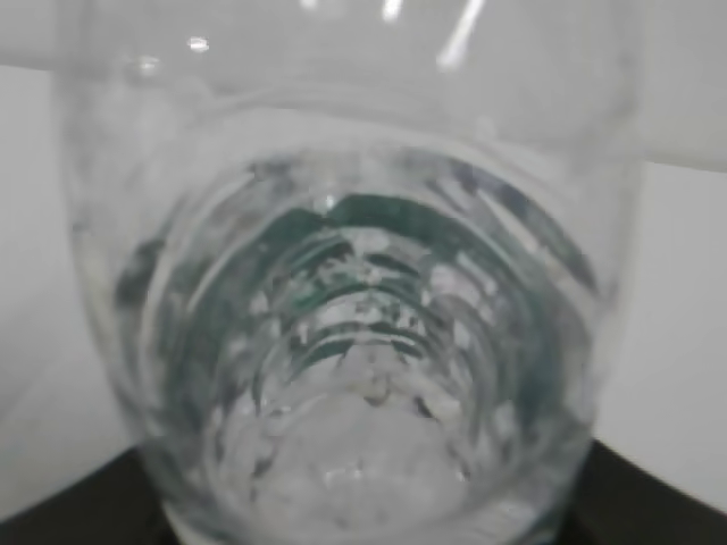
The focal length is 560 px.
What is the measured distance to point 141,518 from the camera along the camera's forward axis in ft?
0.205

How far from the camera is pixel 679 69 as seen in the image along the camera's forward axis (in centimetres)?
41.8

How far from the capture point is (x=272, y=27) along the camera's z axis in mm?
389

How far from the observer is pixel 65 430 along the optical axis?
10.55 inches

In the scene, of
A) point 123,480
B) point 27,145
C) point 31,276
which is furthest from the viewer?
point 27,145

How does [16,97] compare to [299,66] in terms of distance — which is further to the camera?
[16,97]

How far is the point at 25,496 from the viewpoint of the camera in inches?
9.55

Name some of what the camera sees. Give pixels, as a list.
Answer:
- ribbed bottle [352,318]

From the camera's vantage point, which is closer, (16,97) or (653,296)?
(653,296)

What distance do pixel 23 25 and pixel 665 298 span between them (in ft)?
1.987

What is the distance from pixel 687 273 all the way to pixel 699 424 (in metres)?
0.119

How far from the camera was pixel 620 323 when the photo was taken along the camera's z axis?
331 millimetres

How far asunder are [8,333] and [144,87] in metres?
0.184

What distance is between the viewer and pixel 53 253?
36.2cm

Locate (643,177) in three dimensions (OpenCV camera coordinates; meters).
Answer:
(0.219, -0.059, 0.444)

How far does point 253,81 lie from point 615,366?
296mm

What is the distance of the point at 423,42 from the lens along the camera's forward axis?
0.385m

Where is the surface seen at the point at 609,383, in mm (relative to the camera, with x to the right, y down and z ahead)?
(129, 70, 297)
